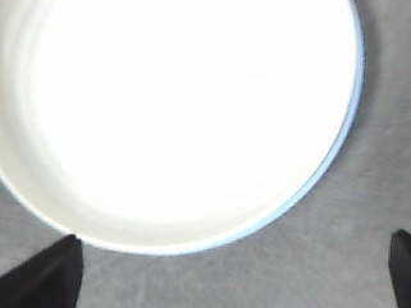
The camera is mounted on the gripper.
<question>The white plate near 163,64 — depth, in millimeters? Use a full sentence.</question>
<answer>The camera sees the white plate near 163,64 at a depth of 331 millimeters.</answer>
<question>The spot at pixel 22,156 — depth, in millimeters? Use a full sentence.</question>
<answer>The camera sees the spot at pixel 22,156 at a depth of 323 millimeters.</answer>
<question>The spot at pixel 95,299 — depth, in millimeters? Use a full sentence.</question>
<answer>The camera sees the spot at pixel 95,299 at a depth of 316 millimeters.</answer>
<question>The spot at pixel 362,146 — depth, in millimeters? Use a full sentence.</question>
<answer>The camera sees the spot at pixel 362,146 at a depth of 299 millimeters.</answer>
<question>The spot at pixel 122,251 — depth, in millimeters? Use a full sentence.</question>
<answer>The camera sees the spot at pixel 122,251 at a depth of 292 millimeters.</answer>
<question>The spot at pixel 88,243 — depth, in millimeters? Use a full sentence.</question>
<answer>The camera sees the spot at pixel 88,243 at a depth of 324 millimeters.</answer>
